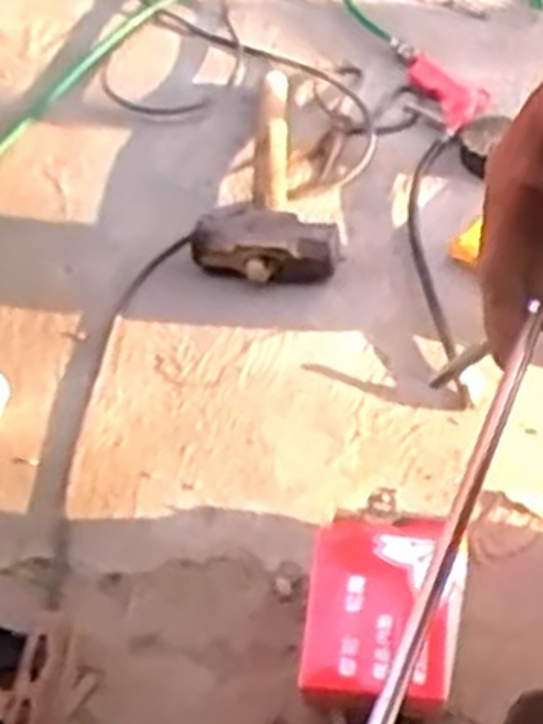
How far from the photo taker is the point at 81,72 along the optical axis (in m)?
1.306

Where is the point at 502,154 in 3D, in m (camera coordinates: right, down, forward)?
(0.098, -0.088, 0.448)

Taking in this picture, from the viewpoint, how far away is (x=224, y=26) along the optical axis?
134.5 centimetres

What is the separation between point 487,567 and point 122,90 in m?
0.715

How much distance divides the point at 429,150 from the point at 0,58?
1.807 feet

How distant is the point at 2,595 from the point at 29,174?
48.4cm

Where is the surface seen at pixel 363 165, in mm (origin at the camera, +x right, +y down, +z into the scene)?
(101, -216, 1165)

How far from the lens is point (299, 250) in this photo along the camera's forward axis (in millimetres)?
1048

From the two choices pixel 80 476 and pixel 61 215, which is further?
pixel 61 215

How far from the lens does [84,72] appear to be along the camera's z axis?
1307 millimetres

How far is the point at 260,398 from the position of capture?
1.012m

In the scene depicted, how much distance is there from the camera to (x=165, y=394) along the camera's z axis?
1.019 meters

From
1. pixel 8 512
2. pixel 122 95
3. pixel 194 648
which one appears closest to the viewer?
pixel 194 648

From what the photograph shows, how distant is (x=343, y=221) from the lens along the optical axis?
44.03 inches

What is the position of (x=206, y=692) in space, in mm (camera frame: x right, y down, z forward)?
(-51, 263, 873)

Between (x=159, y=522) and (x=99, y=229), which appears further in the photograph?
(x=99, y=229)

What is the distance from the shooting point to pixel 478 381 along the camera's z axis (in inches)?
38.89

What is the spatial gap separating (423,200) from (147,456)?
402 mm

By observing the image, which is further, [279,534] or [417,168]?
[417,168]

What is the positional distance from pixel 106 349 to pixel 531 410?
0.415 m

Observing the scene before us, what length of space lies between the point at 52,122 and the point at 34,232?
6.55 inches

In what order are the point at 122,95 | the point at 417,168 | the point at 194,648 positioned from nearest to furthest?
the point at 194,648, the point at 417,168, the point at 122,95

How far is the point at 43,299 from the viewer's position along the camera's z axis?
3.625 feet
